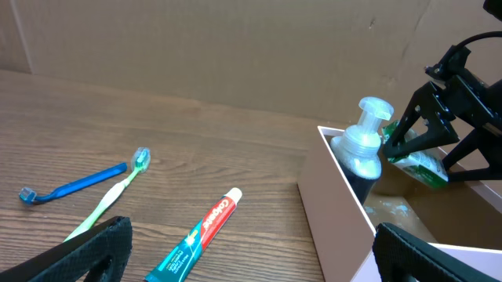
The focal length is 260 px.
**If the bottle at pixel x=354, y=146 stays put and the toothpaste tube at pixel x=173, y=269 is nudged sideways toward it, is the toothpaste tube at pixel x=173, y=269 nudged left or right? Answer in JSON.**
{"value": "right"}

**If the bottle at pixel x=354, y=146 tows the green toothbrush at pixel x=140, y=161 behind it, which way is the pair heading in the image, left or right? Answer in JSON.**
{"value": "right"}

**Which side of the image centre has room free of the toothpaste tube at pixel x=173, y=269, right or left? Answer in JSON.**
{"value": "right"}

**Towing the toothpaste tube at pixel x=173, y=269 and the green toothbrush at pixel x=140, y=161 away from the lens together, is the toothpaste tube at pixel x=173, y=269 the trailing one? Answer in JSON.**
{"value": "yes"}

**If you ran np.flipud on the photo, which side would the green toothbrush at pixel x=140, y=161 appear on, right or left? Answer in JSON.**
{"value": "left"}

